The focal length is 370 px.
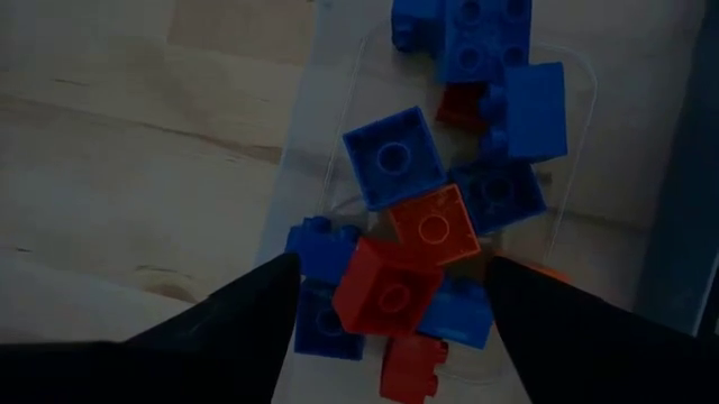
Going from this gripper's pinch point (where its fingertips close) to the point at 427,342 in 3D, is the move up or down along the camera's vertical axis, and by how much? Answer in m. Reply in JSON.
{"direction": "down", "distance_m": 0.040}

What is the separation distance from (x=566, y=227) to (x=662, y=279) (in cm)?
4.5

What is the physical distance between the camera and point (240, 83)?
197mm

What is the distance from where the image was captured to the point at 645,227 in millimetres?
178

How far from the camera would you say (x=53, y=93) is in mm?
208

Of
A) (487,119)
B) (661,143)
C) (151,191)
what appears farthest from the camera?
(151,191)

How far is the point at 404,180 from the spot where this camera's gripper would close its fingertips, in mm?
45

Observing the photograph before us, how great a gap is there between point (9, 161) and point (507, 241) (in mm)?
284

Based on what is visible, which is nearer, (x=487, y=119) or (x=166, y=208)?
(x=487, y=119)

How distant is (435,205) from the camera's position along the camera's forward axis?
0.523ft

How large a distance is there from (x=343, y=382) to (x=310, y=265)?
79 mm

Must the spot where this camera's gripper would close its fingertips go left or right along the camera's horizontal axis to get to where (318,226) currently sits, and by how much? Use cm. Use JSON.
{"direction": "left", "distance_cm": 3.0}

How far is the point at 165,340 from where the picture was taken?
0.057 metres

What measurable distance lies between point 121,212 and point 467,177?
18.9cm

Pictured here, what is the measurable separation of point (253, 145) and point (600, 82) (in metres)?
0.179

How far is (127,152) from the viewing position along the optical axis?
204 millimetres

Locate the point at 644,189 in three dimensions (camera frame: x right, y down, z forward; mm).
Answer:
(138, -7, 178)

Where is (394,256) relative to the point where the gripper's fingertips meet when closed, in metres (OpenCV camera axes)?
(0.002, 0.001, 0.030)

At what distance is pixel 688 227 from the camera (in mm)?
156

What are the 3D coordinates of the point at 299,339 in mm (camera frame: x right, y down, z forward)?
(-29, 63, 170)

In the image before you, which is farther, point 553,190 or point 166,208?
point 166,208

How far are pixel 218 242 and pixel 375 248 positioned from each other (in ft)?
0.338

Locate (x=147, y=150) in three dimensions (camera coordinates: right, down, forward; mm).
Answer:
(-120, -30, 203)

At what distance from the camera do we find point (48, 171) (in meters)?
0.209

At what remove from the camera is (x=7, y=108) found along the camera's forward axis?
8.31 inches

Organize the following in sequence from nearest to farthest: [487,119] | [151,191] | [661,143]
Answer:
[487,119], [661,143], [151,191]
